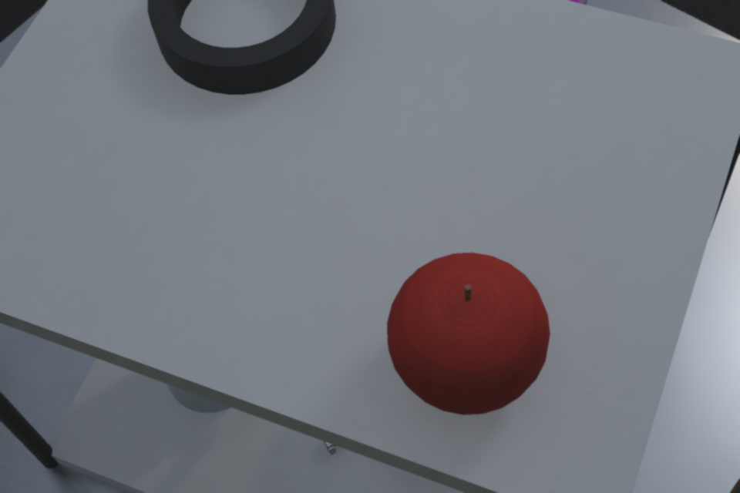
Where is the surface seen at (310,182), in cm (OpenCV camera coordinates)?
(-3.1, -3.3, 58.2)

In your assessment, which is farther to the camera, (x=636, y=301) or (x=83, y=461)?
(x=83, y=461)

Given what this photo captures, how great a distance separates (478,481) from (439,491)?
0.976 feet

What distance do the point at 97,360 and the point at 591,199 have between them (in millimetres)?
445

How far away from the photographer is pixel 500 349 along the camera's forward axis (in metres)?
0.46

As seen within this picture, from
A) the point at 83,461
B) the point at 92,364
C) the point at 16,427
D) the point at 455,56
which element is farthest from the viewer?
the point at 92,364

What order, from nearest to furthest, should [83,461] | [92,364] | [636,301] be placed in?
1. [636,301]
2. [83,461]
3. [92,364]

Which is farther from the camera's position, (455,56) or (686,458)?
(686,458)

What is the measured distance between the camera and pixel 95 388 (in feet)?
2.77

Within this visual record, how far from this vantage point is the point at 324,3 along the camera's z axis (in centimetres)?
61.1

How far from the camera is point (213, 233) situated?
22.49 inches

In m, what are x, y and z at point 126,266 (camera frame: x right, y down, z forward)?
(-0.122, 0.010, 0.565)

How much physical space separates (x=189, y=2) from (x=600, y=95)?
23.9 cm

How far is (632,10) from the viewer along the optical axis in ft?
3.32

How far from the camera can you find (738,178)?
3.006 ft

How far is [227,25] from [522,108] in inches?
6.89

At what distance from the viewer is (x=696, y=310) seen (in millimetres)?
860

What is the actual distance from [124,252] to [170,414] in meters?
0.29

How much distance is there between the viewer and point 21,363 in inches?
34.62

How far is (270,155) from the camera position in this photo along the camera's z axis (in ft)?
1.94

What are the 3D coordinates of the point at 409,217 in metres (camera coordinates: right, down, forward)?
(0.020, -0.015, 0.567)

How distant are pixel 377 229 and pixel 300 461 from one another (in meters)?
0.29
